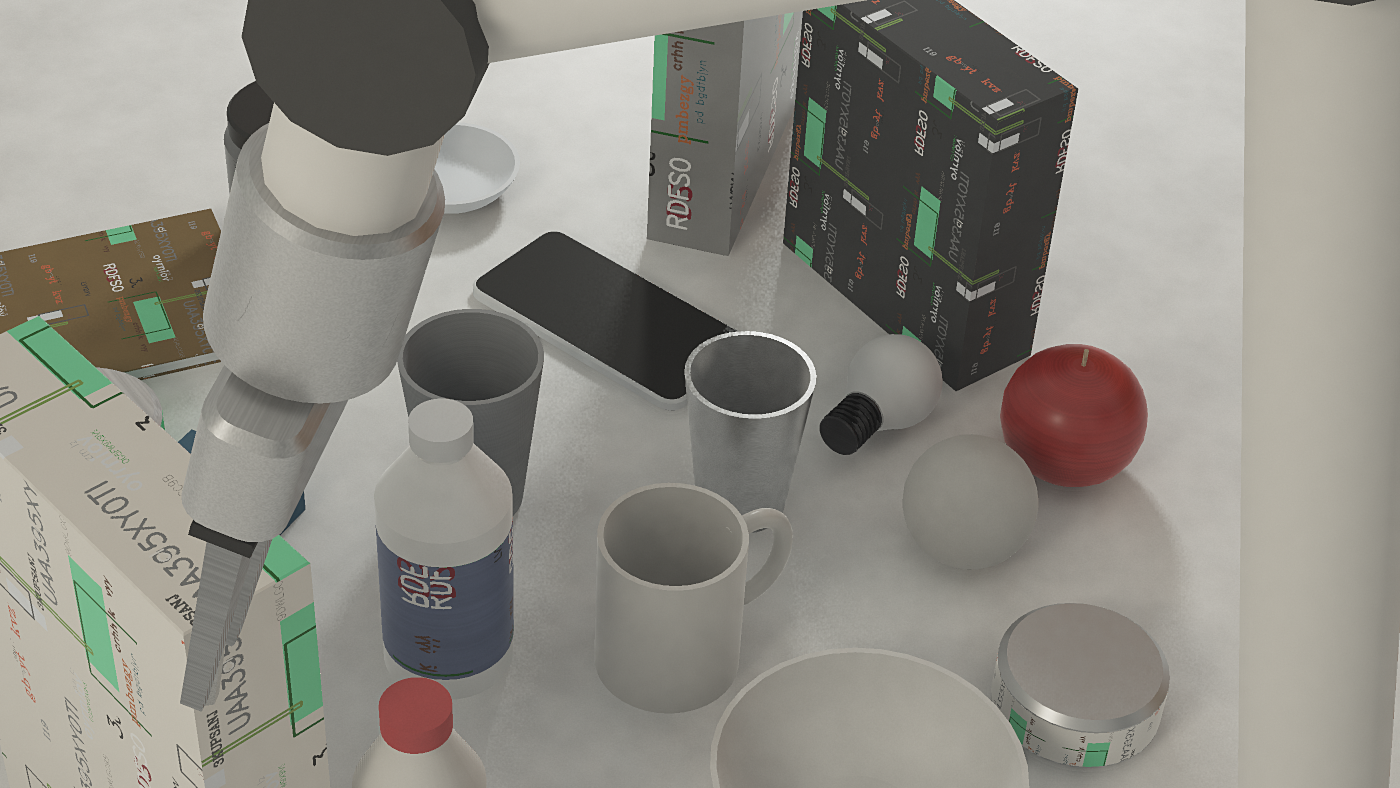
Q: The bottle at column 445, row 556 vs the phone at column 601, row 315, which is nearer the lens?
A: bottle
Q: Is the box at column 928, row 175 more distant from the camera than 0.65 m? Write 1 for yes and 0 for no.
A: 1
Q: I'd like the distance from the camera to the cup at column 747, row 442. I need it in m. Number only.
A: 1.25
Q: how far away is the point at column 438, row 167 from the camera in this shot
I need it in m. Number only.
A: 1.53
Q: What's the camera depth reading for the point at column 1041, row 449? I need it in m. Number only.
A: 1.30
Q: I'd like the distance from the camera to the point at column 905, row 212. I need it in m. Number only.
A: 1.37
Q: If I'm looking through this camera, how far away is the point at column 698, row 54? I need it in m. Number only.
A: 1.39
